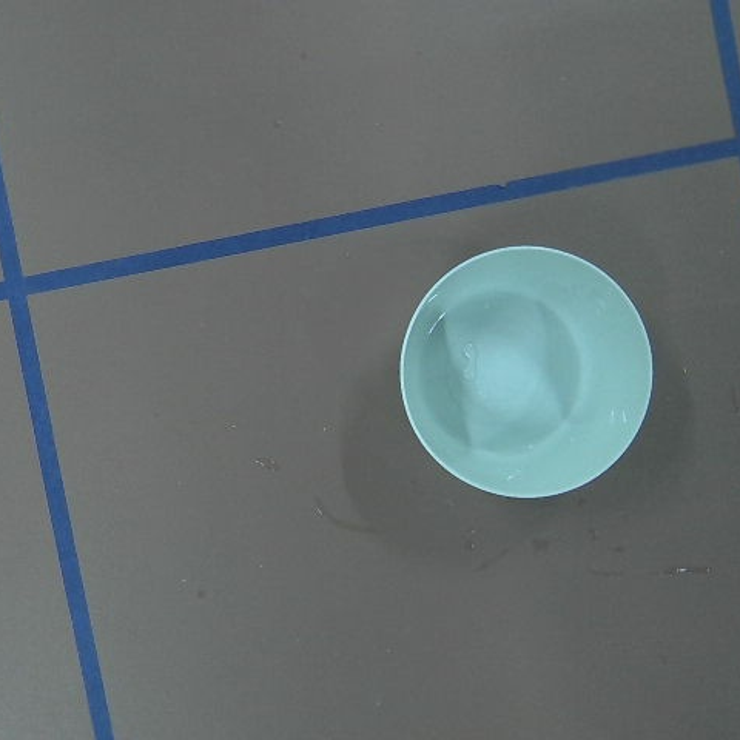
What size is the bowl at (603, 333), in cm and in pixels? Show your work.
Real size: about 12.5 cm
Opposite edges: (526, 245), (526, 498)
Size in pixels = 498 - 245 = 253 px
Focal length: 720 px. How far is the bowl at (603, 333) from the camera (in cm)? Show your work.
Depth = focal length * real size / size in pixels = 720 * 12.5 / 253 = 35.6 cm
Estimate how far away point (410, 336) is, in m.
0.38
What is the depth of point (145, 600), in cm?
39.1
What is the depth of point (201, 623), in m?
0.39
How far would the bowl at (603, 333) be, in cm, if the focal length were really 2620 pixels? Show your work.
Depth = focal length * real size / size in pixels = 2620 * 12.5 / 253 = 129.4 cm
